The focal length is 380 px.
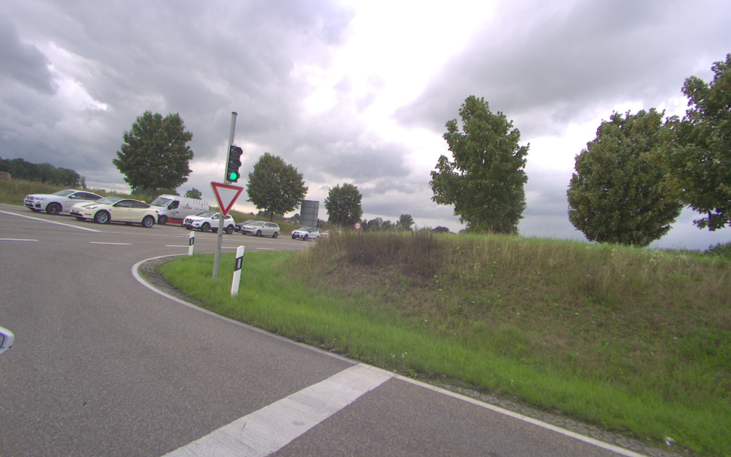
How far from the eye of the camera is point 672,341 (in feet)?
19.3

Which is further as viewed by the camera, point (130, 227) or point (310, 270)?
point (130, 227)

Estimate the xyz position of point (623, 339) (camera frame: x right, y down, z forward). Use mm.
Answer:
(4181, 1585, 6126)

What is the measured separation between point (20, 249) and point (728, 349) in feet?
47.6

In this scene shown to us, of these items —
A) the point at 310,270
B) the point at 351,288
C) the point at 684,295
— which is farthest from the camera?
the point at 310,270

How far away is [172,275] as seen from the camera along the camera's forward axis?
8300mm

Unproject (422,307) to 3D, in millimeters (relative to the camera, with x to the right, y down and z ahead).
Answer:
(1162, 1385, 7869)

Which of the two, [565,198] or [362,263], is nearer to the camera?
[362,263]

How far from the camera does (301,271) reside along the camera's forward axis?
35.3 ft

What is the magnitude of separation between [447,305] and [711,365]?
160 inches

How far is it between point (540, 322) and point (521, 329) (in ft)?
1.35

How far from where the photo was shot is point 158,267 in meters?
9.96

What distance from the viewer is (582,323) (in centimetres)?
666

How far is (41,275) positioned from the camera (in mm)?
6905

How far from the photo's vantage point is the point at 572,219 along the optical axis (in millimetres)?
33915

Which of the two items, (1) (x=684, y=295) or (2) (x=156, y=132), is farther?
(2) (x=156, y=132)

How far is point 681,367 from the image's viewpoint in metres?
5.42

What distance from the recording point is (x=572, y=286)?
7468mm

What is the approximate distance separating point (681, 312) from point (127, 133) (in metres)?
46.6

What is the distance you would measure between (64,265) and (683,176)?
70.7 feet

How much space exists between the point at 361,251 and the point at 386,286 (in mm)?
1775

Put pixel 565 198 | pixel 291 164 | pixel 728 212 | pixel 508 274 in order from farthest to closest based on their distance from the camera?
pixel 291 164, pixel 565 198, pixel 728 212, pixel 508 274

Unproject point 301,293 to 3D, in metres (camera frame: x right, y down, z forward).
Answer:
(-1.53, 1.24, 8.77)
